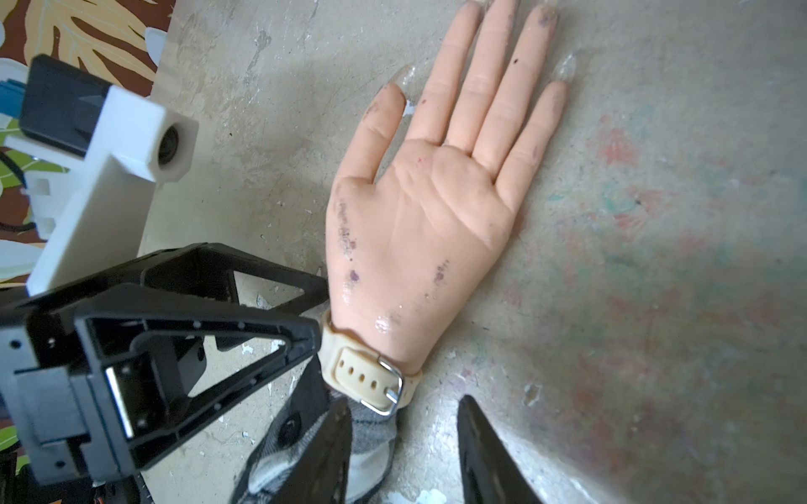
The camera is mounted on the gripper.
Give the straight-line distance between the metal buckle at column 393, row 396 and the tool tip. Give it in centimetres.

2.7

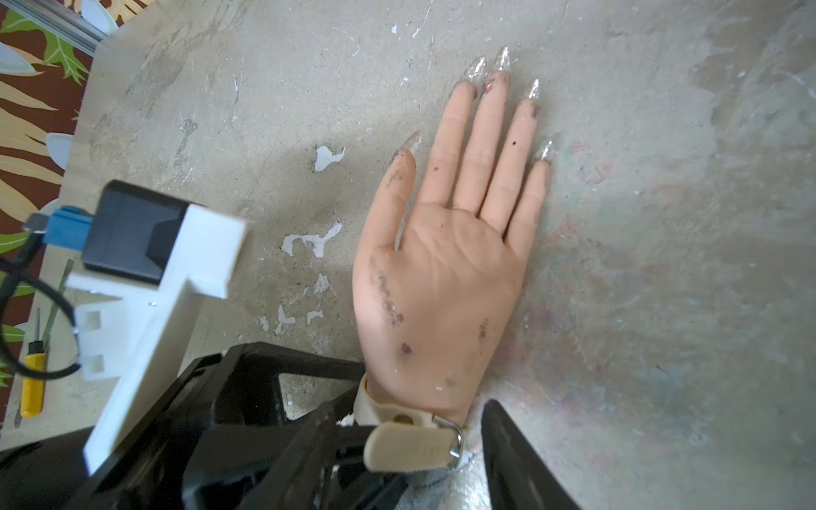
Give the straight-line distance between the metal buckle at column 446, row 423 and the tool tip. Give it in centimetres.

4.6

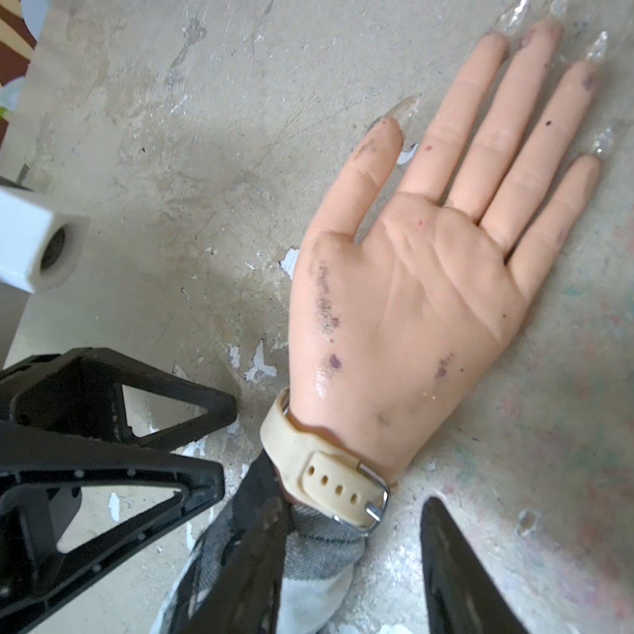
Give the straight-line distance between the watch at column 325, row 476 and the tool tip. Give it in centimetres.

2.9

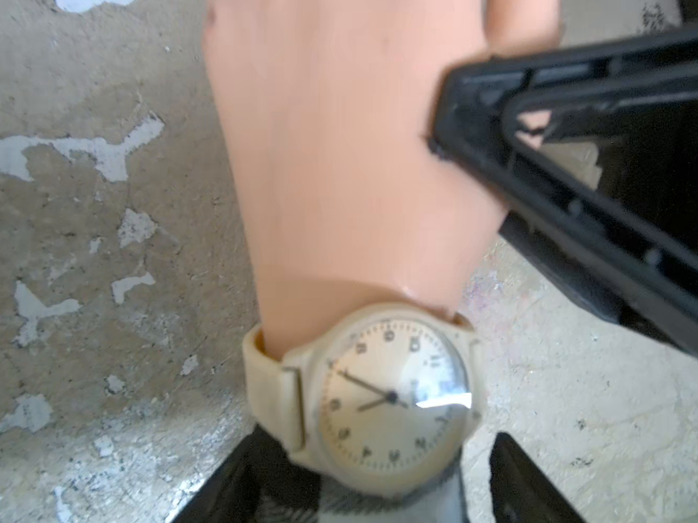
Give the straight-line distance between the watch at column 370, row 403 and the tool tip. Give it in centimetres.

3.3

